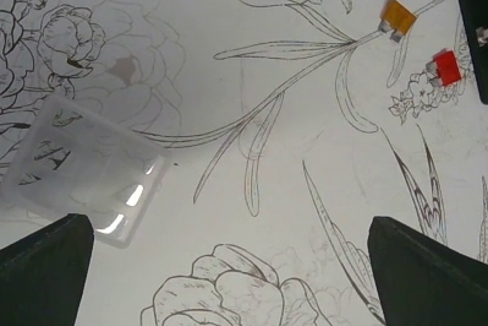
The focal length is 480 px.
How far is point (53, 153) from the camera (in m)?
0.22
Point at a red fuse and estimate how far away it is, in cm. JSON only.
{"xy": [447, 68], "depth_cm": 28.7}
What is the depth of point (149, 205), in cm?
23.3
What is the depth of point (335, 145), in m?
0.27
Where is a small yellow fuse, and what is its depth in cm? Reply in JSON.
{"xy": [398, 18], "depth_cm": 27.4}
